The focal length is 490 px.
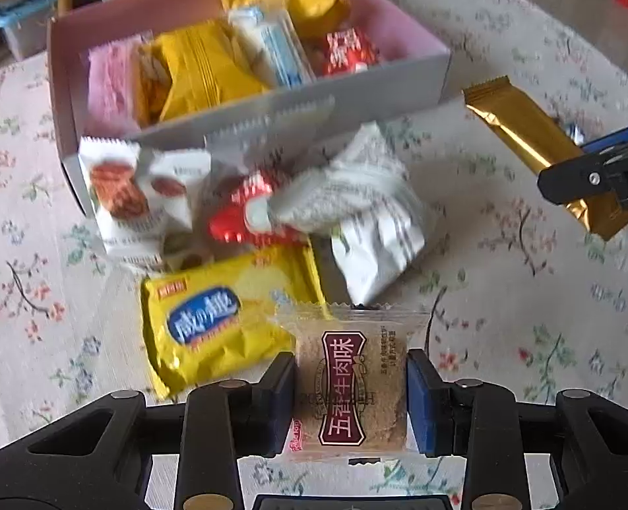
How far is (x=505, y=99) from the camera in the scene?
9.10 inches

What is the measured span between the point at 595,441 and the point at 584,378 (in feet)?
0.56

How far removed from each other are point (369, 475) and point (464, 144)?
0.727ft

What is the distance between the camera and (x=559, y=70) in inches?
15.19

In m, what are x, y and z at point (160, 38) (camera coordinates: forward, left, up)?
(0.316, 0.112, 0.152)

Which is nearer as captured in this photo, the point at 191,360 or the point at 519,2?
the point at 191,360

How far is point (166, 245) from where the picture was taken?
229mm

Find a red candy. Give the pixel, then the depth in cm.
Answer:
(248, 217), 22.4 cm

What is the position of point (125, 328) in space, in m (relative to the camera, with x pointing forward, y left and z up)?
(0.234, 0.095, -0.037)

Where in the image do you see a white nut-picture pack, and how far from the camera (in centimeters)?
(130, 190), 21.4 centimeters

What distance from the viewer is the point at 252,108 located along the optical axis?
26.2 centimetres

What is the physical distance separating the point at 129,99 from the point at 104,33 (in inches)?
5.38

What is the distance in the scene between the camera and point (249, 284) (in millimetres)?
223

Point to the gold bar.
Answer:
[524,136]

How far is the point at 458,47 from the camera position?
39.5cm

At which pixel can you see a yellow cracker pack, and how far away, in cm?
[221,322], 21.1 cm

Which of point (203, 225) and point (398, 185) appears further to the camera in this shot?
point (203, 225)

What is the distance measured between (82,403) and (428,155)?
0.25m

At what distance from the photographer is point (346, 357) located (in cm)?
13.9

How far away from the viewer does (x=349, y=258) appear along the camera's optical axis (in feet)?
0.77

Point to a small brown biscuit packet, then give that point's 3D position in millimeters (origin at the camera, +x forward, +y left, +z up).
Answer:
(353, 381), at (136, -11, -36)
